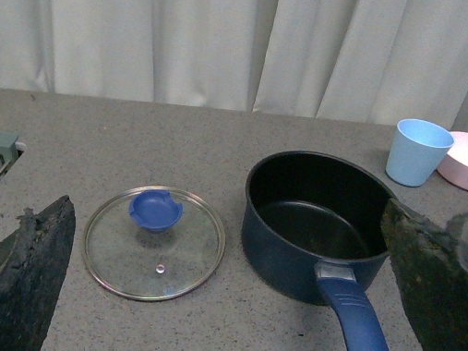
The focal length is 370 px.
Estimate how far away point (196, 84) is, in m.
0.716
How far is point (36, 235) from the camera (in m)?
0.079
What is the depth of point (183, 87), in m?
0.725
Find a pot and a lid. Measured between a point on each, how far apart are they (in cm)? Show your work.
Pot: pixel (312, 236), depth: about 45.9 cm
Lid: pixel (139, 263), depth: about 41.4 cm
Difference across the image: about 21.0 cm
Depth difference = 45.9 - 41.4 = 4.5 cm
Straight-line distance = sqrt(difference across the image^2 + depth difference^2) = sqrt(21.0^2 + 4.5^2) = 21.5 cm
